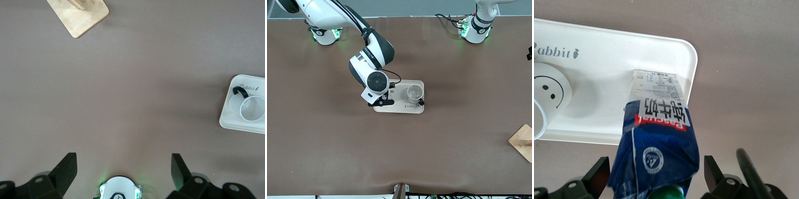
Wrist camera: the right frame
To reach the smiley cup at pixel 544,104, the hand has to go left.
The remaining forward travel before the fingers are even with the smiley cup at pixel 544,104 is 1.9 in.
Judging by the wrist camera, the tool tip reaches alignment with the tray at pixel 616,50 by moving up.
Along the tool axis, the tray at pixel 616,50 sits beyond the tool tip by 4.1 in.
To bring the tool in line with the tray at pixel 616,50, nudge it left.
